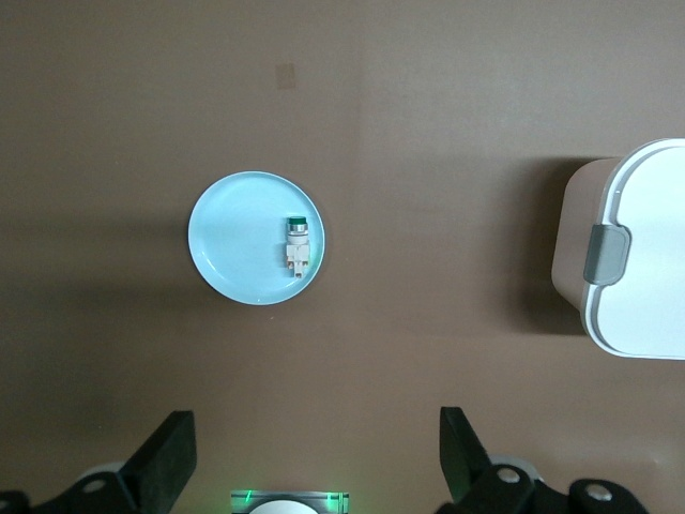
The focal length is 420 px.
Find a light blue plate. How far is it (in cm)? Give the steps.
Location: (239, 218)
Edges: (188, 238), (324, 238)
Span in pixels = 324 - 188 = 136 px
Real span ≈ 18.6 cm
Depth = focal length * real span / span in pixels = 420 * 18.6 / 136 = 57.4 cm
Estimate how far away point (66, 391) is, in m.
0.64
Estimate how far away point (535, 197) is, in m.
0.57
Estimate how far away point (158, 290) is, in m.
0.60
